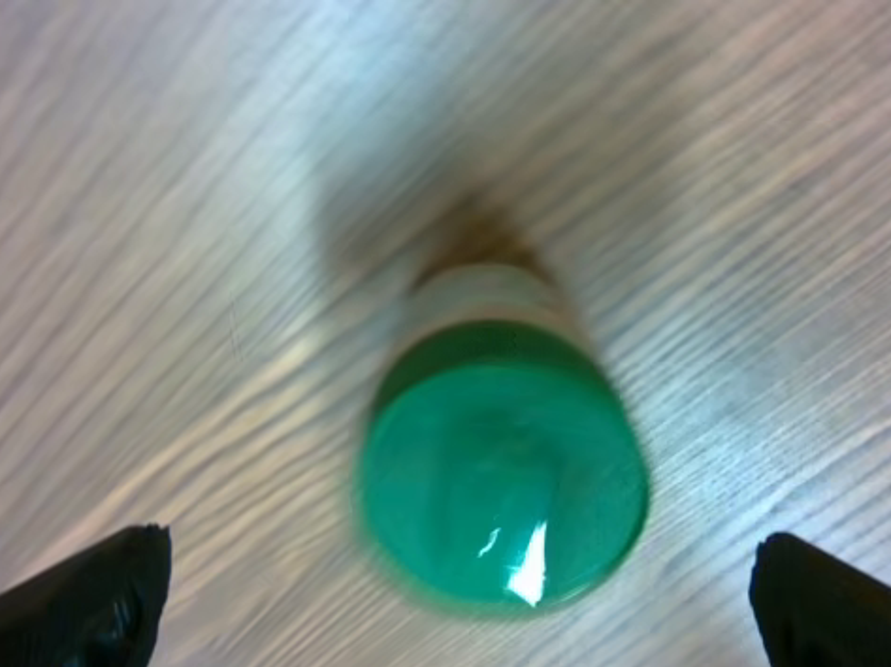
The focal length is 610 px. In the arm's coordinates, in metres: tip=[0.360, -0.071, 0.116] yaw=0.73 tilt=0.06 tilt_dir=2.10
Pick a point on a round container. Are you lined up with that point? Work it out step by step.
Round container: at (503, 479)
Spot straight below the gripper: (461, 453)
Gap right in the picture: about 0.008 m
Gap up in the picture: about -0.006 m
Picture right, in the arm's axes = (cos(yaw), sin(yaw)) = (cos(0.73), sin(0.73)) = (0.745, 0.667)
Picture up, in the arm's axes = (-sin(yaw), cos(yaw)) = (-0.667, 0.745)
Move = gap right * picture right + gap up * picture up = 0.008 * (0.745, 0.667) + (-0.006) * (-0.667, 0.745) = (0.010, 0.001) m
Target = tip + move = (0.360, -0.071) + (0.010, 0.001) = (0.370, -0.070) m
Length of the move = sqrt(0.010^2 + 0.001^2) = 0.010 m
Lined up (within 0.02 m)? 0.010 < 0.02, so yes
